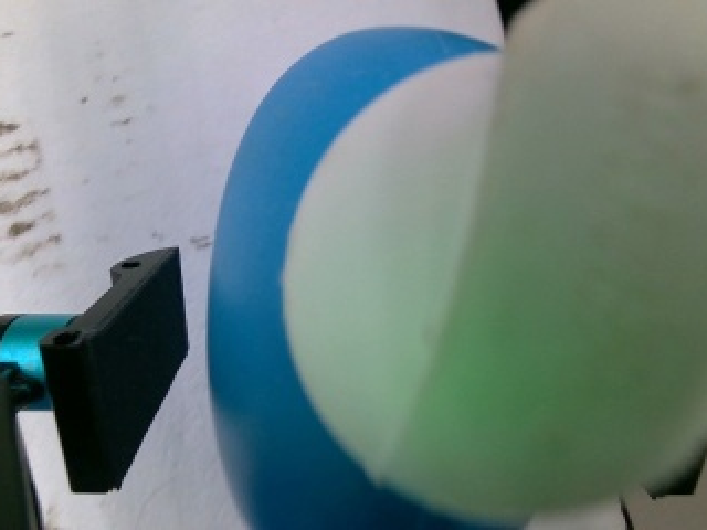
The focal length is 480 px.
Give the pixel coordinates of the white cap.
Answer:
(562, 290)

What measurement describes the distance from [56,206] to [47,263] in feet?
0.09

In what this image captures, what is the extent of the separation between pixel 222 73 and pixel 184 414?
156 mm

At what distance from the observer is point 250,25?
219 millimetres

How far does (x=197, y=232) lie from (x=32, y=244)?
74mm

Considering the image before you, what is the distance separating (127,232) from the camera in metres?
0.21

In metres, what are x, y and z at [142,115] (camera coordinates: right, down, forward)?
(-0.096, -0.068, 0.212)

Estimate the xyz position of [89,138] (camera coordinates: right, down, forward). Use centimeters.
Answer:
(-11.9, -5.8, 20.8)

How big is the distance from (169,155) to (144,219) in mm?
31

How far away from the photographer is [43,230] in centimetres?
20.5

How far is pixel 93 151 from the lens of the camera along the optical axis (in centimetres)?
20.9

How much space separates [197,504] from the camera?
0.692 ft

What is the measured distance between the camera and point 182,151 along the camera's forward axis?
0.21 metres

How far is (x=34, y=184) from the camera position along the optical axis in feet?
0.67

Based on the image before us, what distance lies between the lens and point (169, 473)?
0.688ft
